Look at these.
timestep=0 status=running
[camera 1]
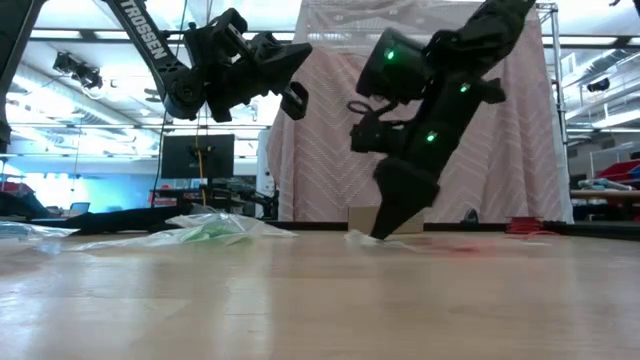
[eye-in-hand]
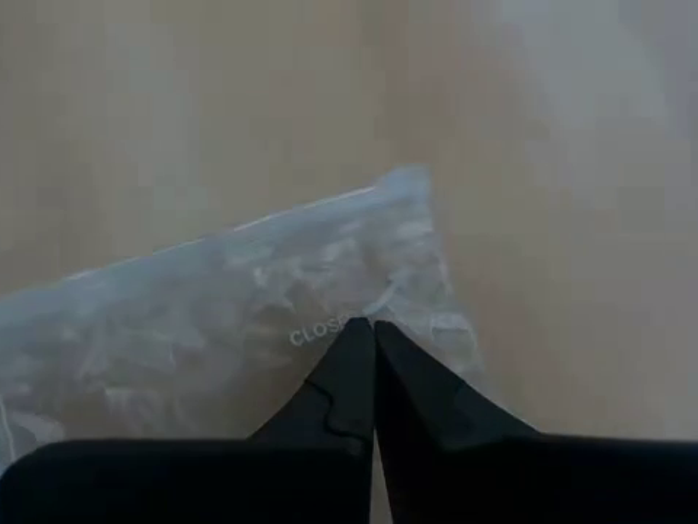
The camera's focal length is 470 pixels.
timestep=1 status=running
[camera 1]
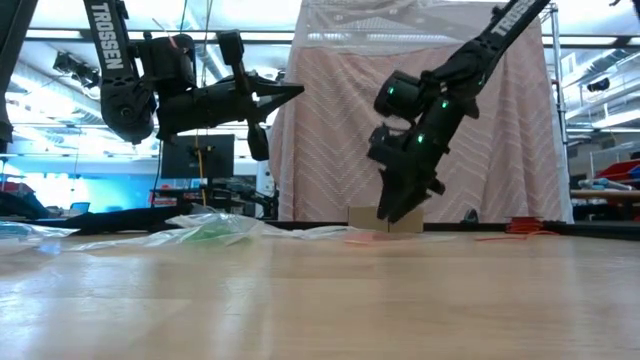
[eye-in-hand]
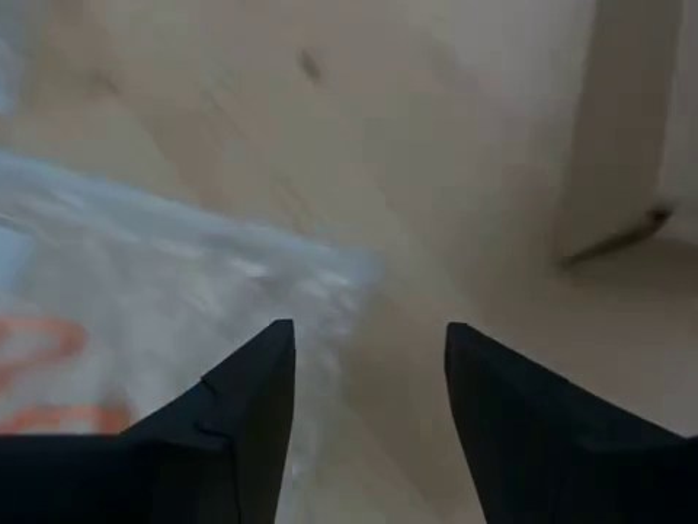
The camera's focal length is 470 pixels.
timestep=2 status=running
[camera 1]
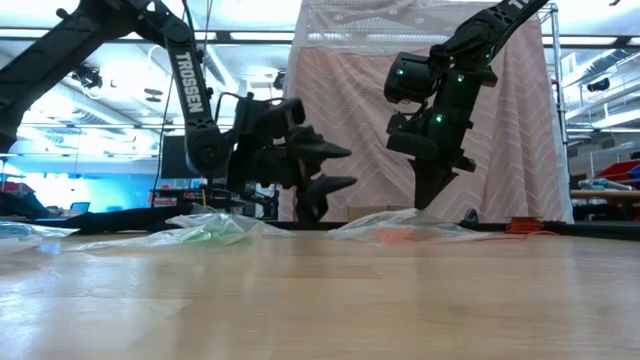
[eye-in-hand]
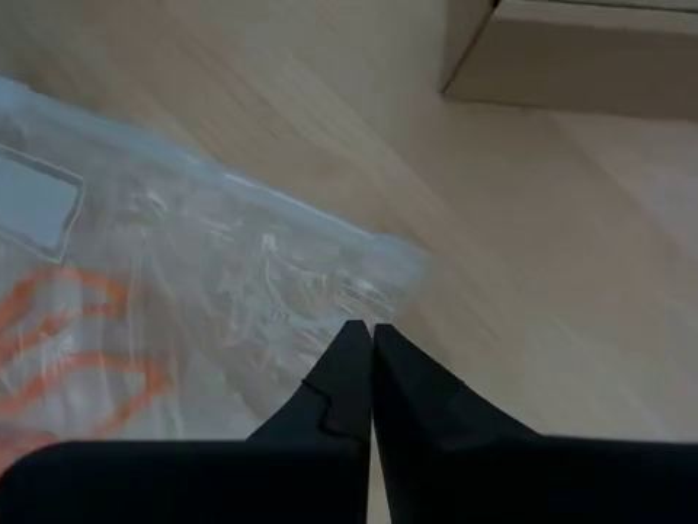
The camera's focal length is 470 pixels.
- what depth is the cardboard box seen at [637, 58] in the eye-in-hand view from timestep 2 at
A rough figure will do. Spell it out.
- Twelve centimetres.
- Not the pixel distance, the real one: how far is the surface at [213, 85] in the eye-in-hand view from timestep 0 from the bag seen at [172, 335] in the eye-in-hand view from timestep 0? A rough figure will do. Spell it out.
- Six centimetres.
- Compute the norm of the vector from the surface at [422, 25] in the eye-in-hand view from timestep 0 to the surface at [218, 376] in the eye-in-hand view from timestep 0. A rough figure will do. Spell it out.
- Ten centimetres.
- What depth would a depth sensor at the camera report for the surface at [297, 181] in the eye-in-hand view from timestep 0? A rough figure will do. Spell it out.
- Eleven centimetres.
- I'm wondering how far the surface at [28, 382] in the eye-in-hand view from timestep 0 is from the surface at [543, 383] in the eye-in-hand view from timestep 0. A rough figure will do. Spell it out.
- Twelve centimetres.
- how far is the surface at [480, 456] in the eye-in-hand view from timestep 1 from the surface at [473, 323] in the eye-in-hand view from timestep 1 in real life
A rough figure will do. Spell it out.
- Five centimetres.
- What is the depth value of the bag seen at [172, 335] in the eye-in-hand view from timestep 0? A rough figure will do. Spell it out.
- Ten centimetres.
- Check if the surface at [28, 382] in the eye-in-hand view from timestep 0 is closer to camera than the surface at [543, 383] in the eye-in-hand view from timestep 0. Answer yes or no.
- Yes.
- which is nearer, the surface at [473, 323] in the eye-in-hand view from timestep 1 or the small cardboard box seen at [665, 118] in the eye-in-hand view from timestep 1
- The small cardboard box seen at [665, 118] in the eye-in-hand view from timestep 1.
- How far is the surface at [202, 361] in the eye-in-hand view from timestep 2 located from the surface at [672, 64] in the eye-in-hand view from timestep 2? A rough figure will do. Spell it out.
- Sixteen centimetres.
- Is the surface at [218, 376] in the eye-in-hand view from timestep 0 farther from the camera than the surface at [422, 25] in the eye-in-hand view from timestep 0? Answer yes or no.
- No.
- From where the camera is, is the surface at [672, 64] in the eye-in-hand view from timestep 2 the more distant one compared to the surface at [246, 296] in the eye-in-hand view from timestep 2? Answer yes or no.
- No.
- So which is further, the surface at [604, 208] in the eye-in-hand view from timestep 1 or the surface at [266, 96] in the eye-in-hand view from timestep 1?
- The surface at [266, 96] in the eye-in-hand view from timestep 1.
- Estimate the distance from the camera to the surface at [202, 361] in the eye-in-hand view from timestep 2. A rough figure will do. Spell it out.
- Fifteen centimetres.
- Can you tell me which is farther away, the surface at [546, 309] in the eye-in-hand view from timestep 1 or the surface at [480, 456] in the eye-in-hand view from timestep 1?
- The surface at [546, 309] in the eye-in-hand view from timestep 1.
